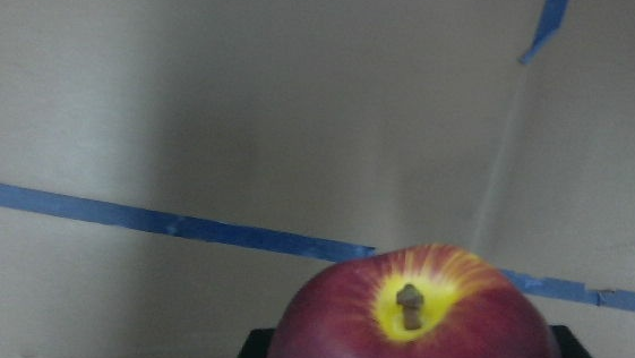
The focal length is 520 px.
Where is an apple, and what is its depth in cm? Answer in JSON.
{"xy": [411, 337], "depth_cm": 13.7}
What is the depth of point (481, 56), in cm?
22.4
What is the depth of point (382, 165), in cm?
23.0
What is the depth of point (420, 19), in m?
0.219
